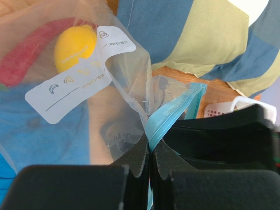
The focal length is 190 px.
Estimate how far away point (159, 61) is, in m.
0.325
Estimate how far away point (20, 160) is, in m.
0.267
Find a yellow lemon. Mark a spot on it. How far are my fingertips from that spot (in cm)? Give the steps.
Where the fingertips would meet: pixel (151, 131), depth ~ 14.9 cm
Yellow lemon: pixel (74, 43), depth ~ 25.4 cm
Forward = object depth - fingertip depth = 25.4 - 14.9 = 10.5 cm
Right of the fingertips ~ -10.4 cm
Down from the fingertips ~ -10.4 cm
Distance = sqrt(forward**2 + right**2 + down**2) = sqrt(10.5**2 + (-10.4)**2 + (-10.4)**2) = 18.1 cm
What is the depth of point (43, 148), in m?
0.283
